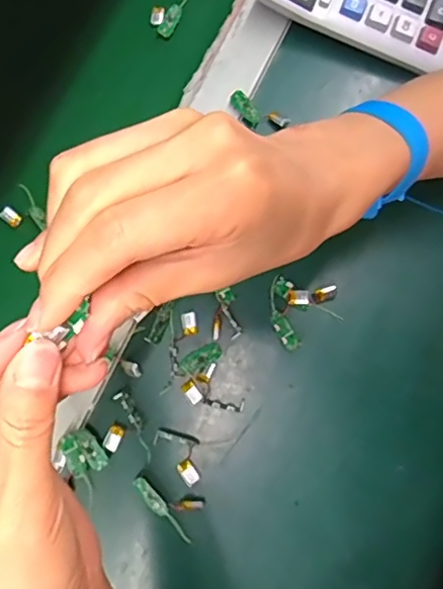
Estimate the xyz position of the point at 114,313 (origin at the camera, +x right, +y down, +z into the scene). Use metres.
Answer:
(-0.037, 0.006, 0.207)

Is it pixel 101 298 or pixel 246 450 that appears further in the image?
pixel 246 450

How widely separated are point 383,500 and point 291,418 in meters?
0.079

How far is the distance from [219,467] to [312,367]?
0.090m

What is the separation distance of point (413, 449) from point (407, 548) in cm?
6.1

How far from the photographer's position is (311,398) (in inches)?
16.34

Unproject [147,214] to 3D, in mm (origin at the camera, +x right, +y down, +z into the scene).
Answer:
(-23, -25, 180)

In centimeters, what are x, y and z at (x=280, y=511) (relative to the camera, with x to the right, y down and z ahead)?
(3.9, 14.1, 40.8)

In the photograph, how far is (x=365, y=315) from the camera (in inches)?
16.40

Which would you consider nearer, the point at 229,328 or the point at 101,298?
the point at 101,298

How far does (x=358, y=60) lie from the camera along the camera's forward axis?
0.428 m

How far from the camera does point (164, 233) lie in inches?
7.17

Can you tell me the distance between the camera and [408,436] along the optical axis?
41.1 cm

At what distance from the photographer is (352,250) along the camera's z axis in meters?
0.411

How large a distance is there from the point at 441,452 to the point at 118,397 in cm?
22.1

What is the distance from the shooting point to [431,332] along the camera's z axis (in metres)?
0.414

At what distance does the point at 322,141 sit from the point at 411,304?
0.665ft

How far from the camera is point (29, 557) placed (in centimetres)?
20.7

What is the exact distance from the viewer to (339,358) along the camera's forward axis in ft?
1.367

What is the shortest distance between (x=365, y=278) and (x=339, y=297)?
0.076 feet
